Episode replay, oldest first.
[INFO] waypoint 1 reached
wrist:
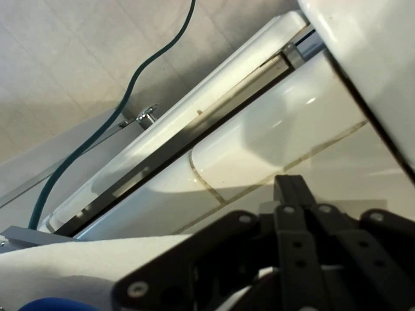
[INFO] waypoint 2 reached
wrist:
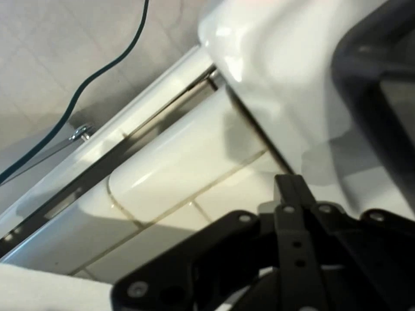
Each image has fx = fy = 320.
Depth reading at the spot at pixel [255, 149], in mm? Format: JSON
{"estimate_mm": 185}
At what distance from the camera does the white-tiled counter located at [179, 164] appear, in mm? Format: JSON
{"estimate_mm": 200}
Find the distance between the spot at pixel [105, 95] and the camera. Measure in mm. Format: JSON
{"estimate_mm": 1303}
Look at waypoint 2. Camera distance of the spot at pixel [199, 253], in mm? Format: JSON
{"estimate_mm": 100}
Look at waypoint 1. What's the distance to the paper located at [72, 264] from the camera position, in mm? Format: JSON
{"estimate_mm": 212}
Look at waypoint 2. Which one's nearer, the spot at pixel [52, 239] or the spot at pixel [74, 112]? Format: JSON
{"estimate": "spot at pixel [52, 239]"}
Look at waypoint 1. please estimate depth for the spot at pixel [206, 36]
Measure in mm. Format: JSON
{"estimate_mm": 1151}
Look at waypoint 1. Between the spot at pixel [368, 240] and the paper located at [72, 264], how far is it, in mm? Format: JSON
{"estimate_mm": 185}
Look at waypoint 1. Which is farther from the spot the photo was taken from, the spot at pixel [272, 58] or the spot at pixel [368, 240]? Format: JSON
{"estimate": "spot at pixel [272, 58]"}
